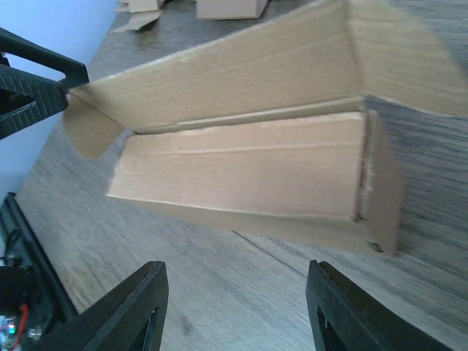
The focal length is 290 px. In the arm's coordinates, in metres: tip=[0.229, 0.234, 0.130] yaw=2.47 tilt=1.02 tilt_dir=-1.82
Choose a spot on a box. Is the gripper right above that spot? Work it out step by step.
Box: pixel (257, 139)
Going straight down, the gripper lands at: (339, 296)
Offset right in the image ≈ -0.005 m
Offset up in the image ≈ 0.072 m
Image right, in the arm's axes = (cos(yaw), sin(yaw)) = (cos(2.47), sin(2.47)) = (-0.783, 0.622)
Image up, in the arm's axes = (-sin(yaw), cos(yaw)) = (-0.622, -0.783)
Move = offset right * image right + offset up * image up = -0.005 * (-0.783, 0.622) + 0.072 * (-0.622, -0.783) = (-0.041, -0.059) m
Target = tip + move = (0.229, 0.234) + (-0.041, -0.059) = (0.188, 0.175) m
Distance to move = sqrt((-0.041)^2 + (-0.059)^2) = 0.072 m
Lined up (within 0.02 m)? 0.072 >= 0.02, so no
